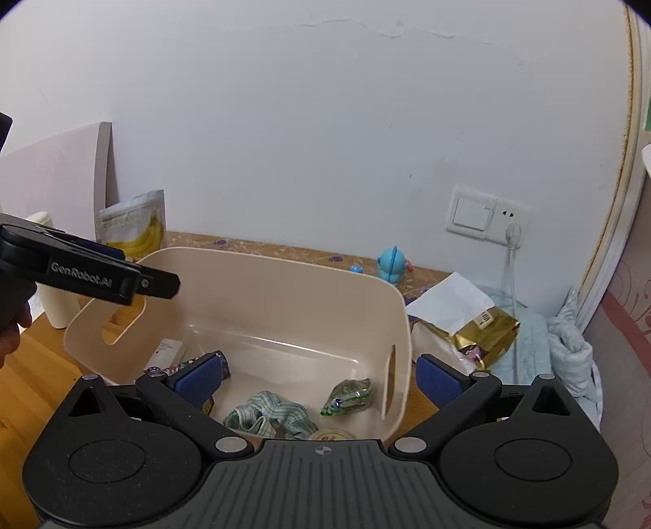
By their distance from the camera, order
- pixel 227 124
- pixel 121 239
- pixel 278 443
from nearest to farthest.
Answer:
pixel 278 443, pixel 121 239, pixel 227 124

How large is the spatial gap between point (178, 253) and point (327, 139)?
1.098ft

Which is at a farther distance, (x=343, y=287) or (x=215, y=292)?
(x=215, y=292)

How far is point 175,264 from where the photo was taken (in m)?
0.35

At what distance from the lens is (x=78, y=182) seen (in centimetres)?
55.2

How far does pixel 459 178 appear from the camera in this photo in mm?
497

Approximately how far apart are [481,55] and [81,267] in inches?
24.18

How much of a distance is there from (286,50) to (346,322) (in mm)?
483

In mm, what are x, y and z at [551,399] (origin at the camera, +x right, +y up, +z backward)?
(71, -35, -70)

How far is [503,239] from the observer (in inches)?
20.92

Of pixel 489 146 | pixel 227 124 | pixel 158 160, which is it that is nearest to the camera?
pixel 489 146

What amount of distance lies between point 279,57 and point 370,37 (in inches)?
6.57

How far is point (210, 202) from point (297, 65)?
0.34 metres

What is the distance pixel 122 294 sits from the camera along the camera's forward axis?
141 millimetres

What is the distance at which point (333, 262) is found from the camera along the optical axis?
0.59m

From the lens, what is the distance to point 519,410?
0.207ft

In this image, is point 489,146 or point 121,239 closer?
point 121,239

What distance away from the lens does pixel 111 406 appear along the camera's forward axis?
6.2 centimetres

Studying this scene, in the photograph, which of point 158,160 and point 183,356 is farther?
point 158,160

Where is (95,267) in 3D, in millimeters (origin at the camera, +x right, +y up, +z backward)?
(-117, 10, -124)

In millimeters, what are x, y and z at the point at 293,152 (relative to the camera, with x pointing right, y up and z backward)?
(-56, 251, -530)

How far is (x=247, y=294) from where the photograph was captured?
0.36 m

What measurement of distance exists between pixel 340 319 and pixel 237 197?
0.39 meters
